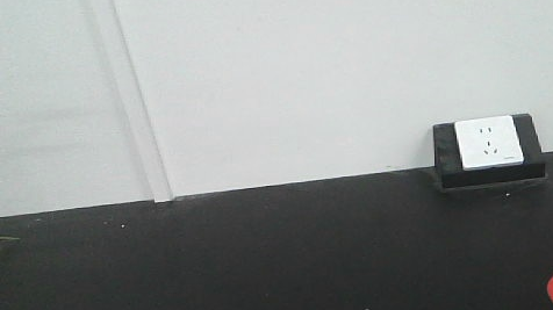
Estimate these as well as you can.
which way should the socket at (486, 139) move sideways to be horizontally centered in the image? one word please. left
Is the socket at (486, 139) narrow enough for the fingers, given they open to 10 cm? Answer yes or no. yes
